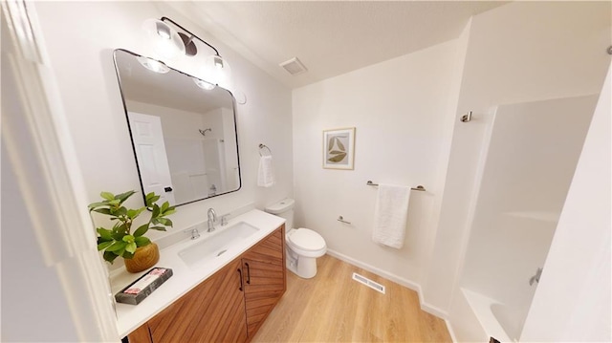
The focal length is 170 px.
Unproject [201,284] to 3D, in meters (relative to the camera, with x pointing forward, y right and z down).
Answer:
(0.79, -0.49, 0.53)

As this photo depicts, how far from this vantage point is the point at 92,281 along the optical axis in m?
0.20

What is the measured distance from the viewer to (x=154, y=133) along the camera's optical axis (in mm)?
957

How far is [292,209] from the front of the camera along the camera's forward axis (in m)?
1.86

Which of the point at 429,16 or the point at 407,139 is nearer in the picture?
the point at 429,16

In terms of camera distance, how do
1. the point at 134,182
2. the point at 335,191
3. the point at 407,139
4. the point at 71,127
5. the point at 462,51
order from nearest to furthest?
the point at 71,127 → the point at 134,182 → the point at 462,51 → the point at 407,139 → the point at 335,191

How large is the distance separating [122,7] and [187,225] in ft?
4.01

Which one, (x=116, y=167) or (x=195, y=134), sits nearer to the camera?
(x=116, y=167)

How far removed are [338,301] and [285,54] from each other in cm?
210

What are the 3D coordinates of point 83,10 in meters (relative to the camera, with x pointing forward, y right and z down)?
(0.73, -0.98, -0.71)

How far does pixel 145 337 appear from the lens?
0.63 metres

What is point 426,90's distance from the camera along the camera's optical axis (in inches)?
51.0

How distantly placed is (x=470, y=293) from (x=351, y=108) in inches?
65.7

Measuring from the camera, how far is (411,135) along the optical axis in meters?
1.38

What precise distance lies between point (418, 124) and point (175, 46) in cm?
171

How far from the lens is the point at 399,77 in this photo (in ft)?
4.54

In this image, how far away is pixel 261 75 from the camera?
1540 mm

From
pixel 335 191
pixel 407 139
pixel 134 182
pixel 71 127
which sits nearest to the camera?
pixel 71 127

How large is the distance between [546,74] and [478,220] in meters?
0.87

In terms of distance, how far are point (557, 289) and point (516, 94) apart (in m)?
1.19

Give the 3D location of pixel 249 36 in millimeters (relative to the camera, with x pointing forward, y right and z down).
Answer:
(1182, -404, -956)

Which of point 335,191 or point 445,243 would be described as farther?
point 335,191

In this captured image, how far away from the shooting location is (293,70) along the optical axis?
153 cm
